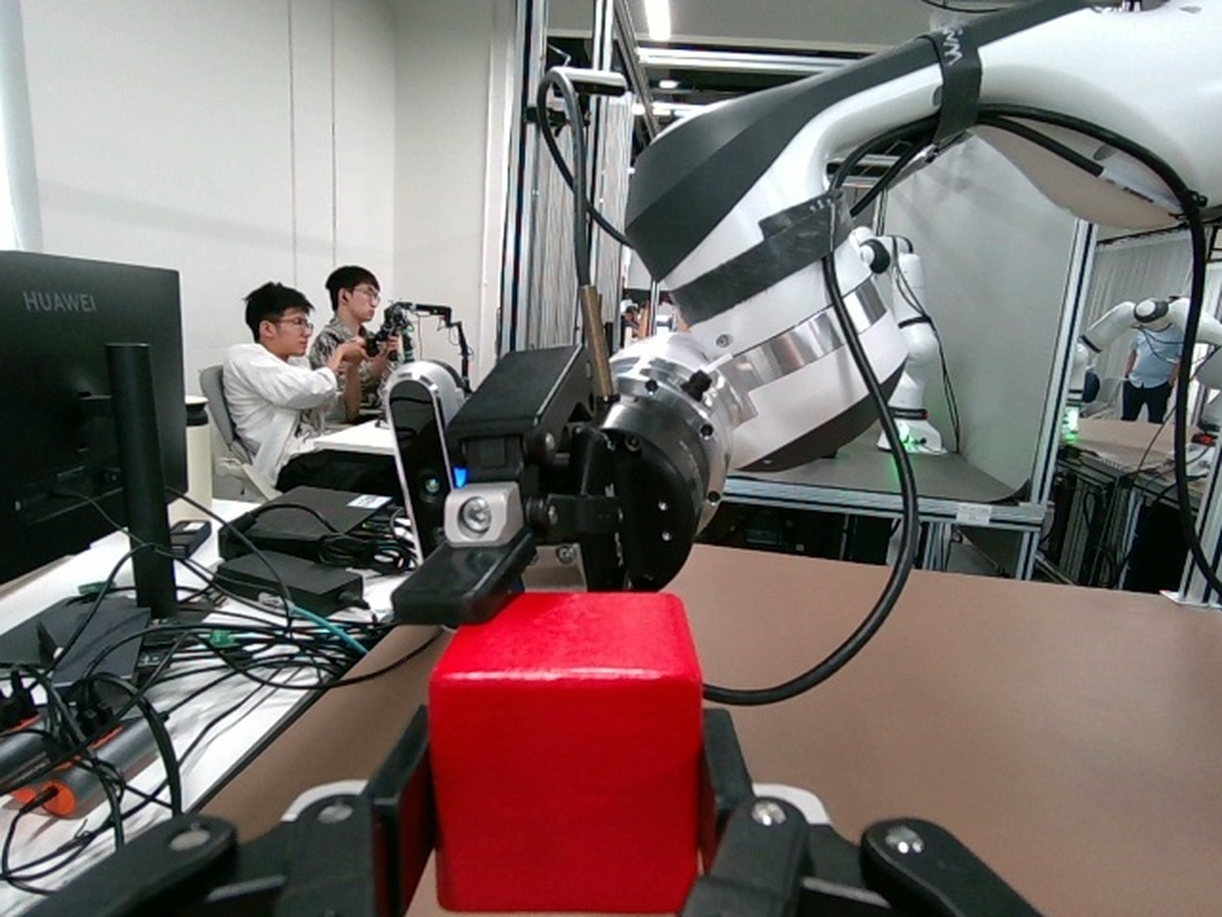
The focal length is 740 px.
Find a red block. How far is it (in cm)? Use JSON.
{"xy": [566, 698], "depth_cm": 13.5}
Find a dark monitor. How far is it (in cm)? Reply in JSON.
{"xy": [90, 329], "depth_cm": 82.7}
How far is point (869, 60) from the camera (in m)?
0.333
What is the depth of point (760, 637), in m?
0.978
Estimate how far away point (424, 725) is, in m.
0.149
